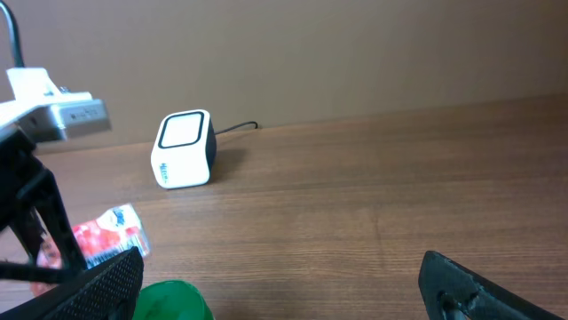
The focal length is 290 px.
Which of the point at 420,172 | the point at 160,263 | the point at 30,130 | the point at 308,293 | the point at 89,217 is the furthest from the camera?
the point at 89,217

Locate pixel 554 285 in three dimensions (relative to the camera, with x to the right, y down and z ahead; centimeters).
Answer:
(23.1, 10.7, 24.2)

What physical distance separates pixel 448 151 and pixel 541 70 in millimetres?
293

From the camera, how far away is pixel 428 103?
0.58 meters

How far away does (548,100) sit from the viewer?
53.0 centimetres

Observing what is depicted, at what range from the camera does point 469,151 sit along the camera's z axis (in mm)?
431

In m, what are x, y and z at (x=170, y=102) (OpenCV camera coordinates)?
(-0.238, -0.121, 0.619)

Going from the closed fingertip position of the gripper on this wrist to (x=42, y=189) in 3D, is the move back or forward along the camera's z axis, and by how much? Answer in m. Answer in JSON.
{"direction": "forward", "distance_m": 0.069}

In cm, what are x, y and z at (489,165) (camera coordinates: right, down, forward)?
(28.8, 0.9, 39.5)

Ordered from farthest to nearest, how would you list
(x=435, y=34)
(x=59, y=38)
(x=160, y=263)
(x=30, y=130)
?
(x=59, y=38)
(x=435, y=34)
(x=160, y=263)
(x=30, y=130)

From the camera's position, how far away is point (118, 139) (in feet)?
2.21

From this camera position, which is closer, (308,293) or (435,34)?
(308,293)

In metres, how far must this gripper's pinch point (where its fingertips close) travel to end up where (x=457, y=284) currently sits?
0.05

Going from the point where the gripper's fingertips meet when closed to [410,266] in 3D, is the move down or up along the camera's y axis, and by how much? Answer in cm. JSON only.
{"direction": "down", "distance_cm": 7.0}

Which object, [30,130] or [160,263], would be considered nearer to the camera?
[30,130]

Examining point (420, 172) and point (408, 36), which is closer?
point (420, 172)

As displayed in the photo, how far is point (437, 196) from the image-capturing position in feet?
1.18

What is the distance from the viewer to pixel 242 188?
0.44 m

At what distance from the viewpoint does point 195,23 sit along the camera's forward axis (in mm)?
538

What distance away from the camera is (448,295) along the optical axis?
7.9 centimetres

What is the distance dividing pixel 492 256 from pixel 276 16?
481 millimetres

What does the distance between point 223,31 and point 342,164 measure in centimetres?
33.3

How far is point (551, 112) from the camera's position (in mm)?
494

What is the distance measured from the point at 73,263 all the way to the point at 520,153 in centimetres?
53.4

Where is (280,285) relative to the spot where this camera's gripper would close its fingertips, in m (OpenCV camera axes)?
(0.000, 0.090, 0.188)

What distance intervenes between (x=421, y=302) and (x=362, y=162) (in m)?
0.23

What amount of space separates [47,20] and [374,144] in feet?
2.17
